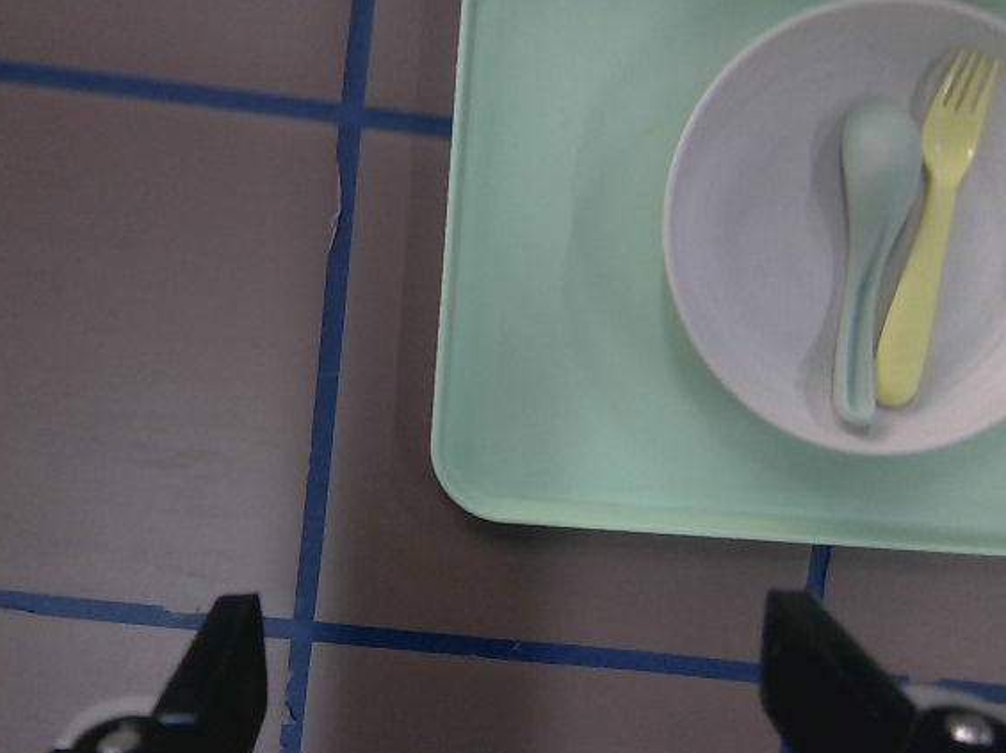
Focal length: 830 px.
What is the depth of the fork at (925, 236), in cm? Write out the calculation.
Real size: about 15.8 cm
Endpoints: (883, 405), (973, 51)
Apparent size = sqrt((973 - 883)^2 + (405 - 51)^2) = 365 px
Depth = focal length * real size / apparent size = 830 * 15.8 / 365 = 35.9 cm
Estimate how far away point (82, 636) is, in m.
0.381
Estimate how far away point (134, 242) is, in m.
0.367
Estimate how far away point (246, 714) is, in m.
0.133
